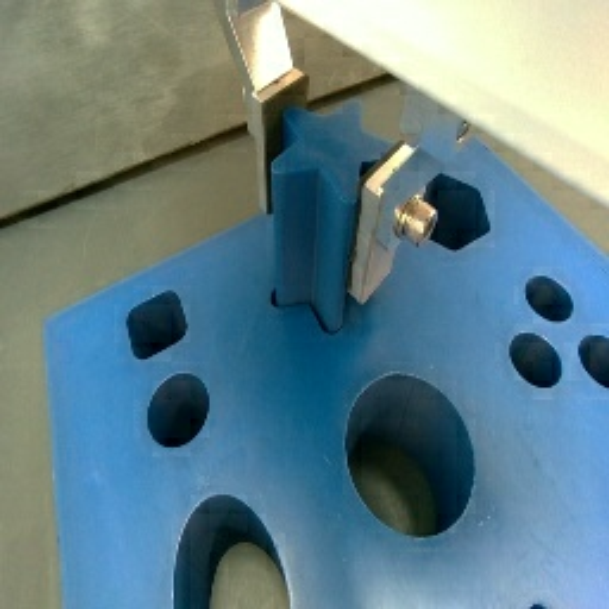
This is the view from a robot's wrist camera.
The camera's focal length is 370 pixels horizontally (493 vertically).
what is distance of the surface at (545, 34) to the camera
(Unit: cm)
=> 6.6 cm
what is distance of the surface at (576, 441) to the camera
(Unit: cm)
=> 12.4 cm
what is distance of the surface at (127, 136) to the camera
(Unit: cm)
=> 27.6 cm
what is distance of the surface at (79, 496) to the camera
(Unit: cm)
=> 12.1 cm
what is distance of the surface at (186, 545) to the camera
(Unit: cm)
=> 11.8 cm
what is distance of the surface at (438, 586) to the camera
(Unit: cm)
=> 10.5 cm
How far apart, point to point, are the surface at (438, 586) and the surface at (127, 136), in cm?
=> 28.5 cm
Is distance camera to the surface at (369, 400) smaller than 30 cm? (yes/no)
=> yes
